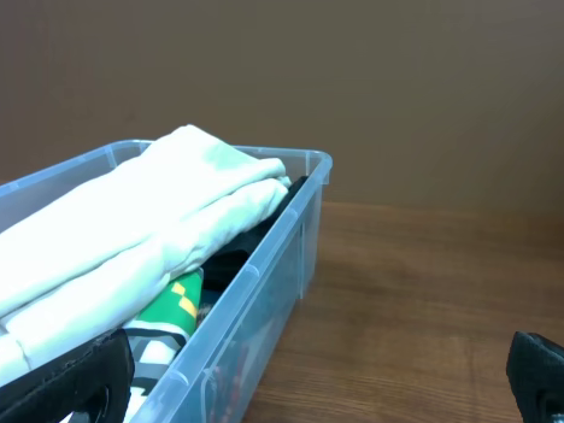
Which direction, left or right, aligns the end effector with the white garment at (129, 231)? Left.
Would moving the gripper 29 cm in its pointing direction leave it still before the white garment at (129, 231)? No.
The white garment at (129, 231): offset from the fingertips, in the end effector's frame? 14.4 cm left / 6.1 cm down / 17.2 cm forward.
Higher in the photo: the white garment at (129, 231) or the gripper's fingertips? The white garment at (129, 231).
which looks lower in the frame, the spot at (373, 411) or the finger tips The spot at (373, 411).
